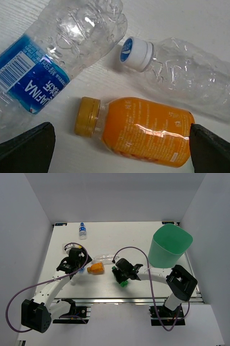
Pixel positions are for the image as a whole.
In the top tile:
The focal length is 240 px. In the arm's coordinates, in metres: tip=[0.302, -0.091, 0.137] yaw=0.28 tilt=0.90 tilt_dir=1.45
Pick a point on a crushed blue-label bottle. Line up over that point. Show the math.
Crushed blue-label bottle: at (42, 69)
Going straight down, the gripper lands at: (82, 111)
Gap right in the image: about -0.039 m
Gap up in the image: about 0.039 m
Image right, in the arm's axes = (cos(yaw), sin(yaw)) = (cos(0.28), sin(0.28)) = (0.961, 0.276)
Image up, in the arm's axes = (-sin(yaw), cos(yaw)) = (-0.276, 0.961)
Move = gap right * image right + gap up * image up = -0.039 * (0.961, 0.276) + 0.039 * (-0.276, 0.961) = (-0.048, 0.027) m
Target = tip + move = (0.302, -0.091) + (-0.048, 0.027) = (0.254, -0.064) m
Distance to move = sqrt((-0.048)^2 + 0.027^2) = 0.055 m
Lined up before the move (within 0.02 m)? 0.055 >= 0.02, so no
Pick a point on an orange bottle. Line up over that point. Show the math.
Orange bottle: at (140, 131)
Going straight down, the gripper lands at: (82, 111)
Gap right in the image: about 0.047 m
Gap up in the image: about -0.017 m
Image right, in the arm's axes = (cos(yaw), sin(yaw)) = (cos(0.28), sin(0.28)) = (0.961, 0.276)
Image up, in the arm's axes = (-sin(yaw), cos(yaw)) = (-0.276, 0.961)
Move = gap right * image right + gap up * image up = 0.047 * (0.961, 0.276) + (-0.017) * (-0.276, 0.961) = (0.050, -0.003) m
Target = tip + move = (0.302, -0.091) + (0.050, -0.003) = (0.352, -0.094) m
Distance to move = sqrt(0.050^2 + (-0.003)^2) = 0.050 m
Lined up before the move (within 0.02 m)? 0.050 >= 0.02, so no
